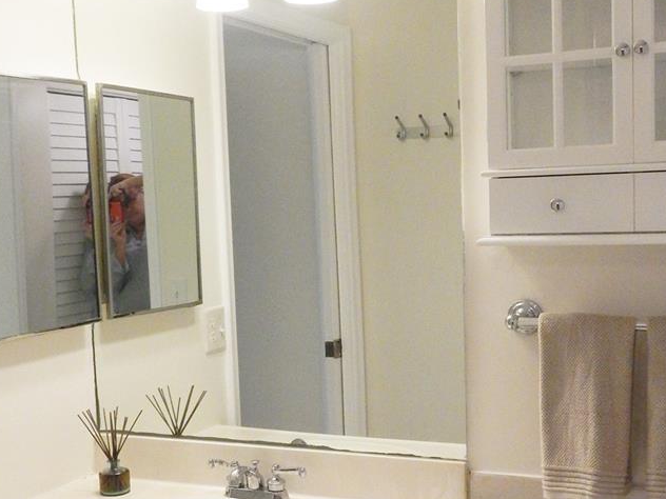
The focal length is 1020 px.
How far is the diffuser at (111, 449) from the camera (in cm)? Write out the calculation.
Endpoints: (108, 410), (108, 497)
Physical span ≈ 19.8 cm
Span in the image = 497 − 410 = 87 px
Depth = focal length × physical span / span in the image = 1020 × 19.8 / 87 = 232.1 cm
